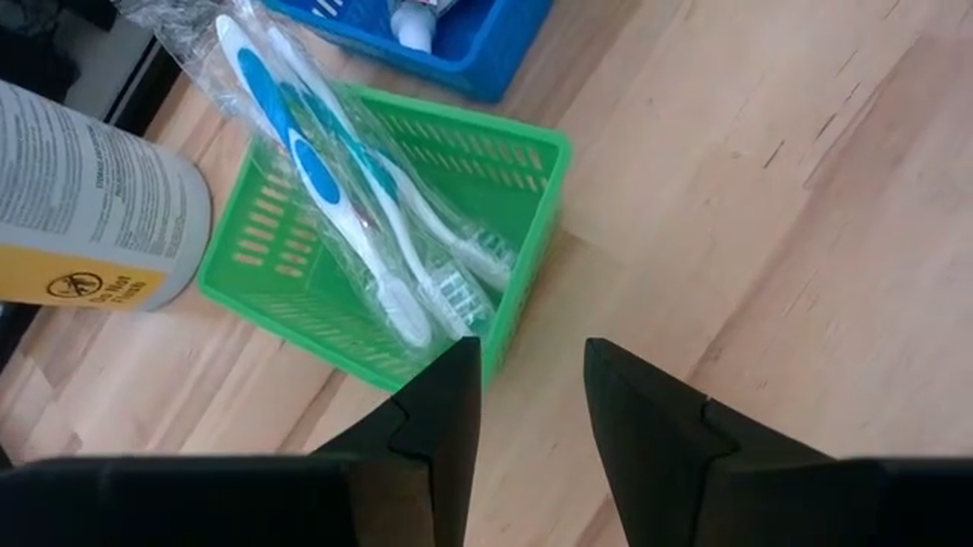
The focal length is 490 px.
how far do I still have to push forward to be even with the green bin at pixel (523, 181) Something like 13.0 centimeters.
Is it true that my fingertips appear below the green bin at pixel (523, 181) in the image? Yes.
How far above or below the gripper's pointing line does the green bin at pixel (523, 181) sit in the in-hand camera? Offset is 2.0 centimeters up.
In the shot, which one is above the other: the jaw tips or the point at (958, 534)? In the shot, the jaw tips are above the point at (958, 534).
